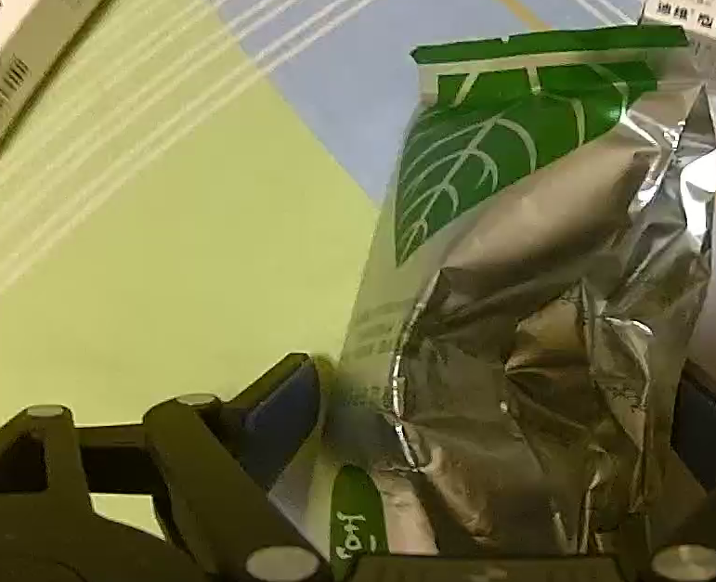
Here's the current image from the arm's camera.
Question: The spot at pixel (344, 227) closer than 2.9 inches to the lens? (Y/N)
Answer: N

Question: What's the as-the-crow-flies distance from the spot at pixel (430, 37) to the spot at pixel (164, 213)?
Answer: 3.6 inches

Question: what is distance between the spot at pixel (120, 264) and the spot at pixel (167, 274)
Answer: 0.6 inches

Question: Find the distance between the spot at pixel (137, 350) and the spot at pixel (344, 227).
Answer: 2.6 inches

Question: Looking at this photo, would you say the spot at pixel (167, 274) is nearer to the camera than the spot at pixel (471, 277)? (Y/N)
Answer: N

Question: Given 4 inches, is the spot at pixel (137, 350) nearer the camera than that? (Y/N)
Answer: N

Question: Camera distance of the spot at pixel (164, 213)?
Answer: 7.6 inches

